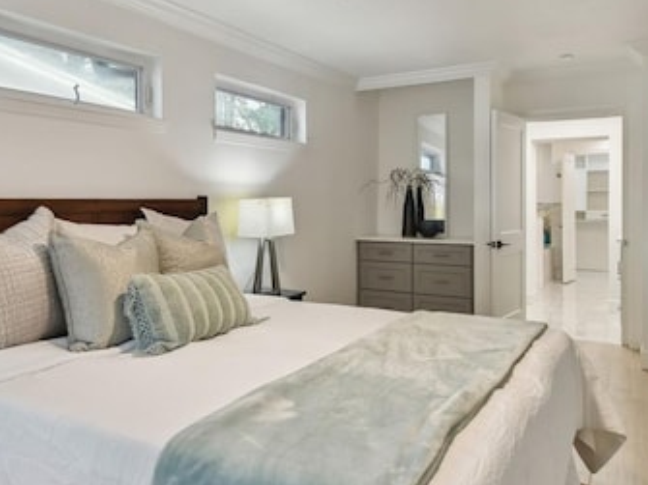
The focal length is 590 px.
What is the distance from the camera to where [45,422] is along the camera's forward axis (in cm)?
153

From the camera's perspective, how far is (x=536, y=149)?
8.67m

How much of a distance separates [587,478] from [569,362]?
83 cm

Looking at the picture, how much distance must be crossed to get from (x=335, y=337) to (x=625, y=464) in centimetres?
162

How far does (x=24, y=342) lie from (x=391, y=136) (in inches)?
168

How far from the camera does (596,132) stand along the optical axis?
7773 mm

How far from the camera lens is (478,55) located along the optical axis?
4.56 metres

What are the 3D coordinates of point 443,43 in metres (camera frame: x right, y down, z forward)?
(0.85, -1.44, 4.23)

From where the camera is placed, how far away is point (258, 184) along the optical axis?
4.15 metres

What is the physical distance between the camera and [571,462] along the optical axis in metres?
2.46

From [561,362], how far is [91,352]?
5.48ft

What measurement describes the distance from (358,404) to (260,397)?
26cm

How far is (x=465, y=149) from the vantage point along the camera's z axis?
5.42 metres

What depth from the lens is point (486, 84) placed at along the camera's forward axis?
488 cm

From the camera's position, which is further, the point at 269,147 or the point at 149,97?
the point at 269,147

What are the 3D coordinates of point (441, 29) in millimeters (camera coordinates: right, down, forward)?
(772, -1418, 3889)

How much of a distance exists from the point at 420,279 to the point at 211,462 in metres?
4.05

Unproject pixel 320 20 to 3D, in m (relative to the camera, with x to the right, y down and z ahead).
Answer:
(-0.03, -1.39, 3.59)

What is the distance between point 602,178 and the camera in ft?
35.0

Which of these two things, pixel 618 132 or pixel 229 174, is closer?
pixel 229 174

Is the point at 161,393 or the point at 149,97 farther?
the point at 149,97

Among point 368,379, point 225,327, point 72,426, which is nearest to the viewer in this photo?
point 72,426

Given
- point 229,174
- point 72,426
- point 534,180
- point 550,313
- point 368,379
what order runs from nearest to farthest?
point 72,426, point 368,379, point 229,174, point 550,313, point 534,180
